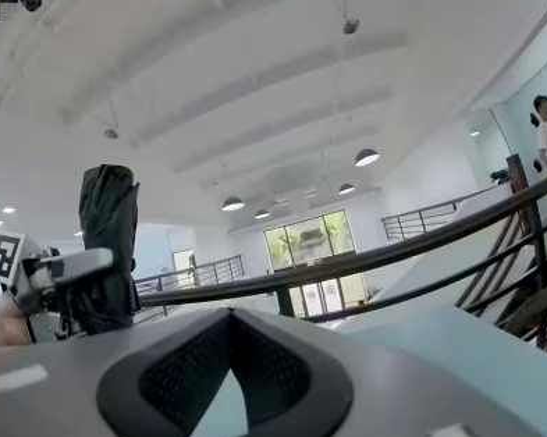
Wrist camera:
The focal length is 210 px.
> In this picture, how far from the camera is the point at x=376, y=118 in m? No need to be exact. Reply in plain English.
5.1 m or so.
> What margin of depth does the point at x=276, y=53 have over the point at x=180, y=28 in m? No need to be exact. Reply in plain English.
by 1.0 m
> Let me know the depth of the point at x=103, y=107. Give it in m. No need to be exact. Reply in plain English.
2.3 m, roughly.
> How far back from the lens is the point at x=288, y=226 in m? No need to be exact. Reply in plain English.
Roughly 7.8 m from the viewpoint.
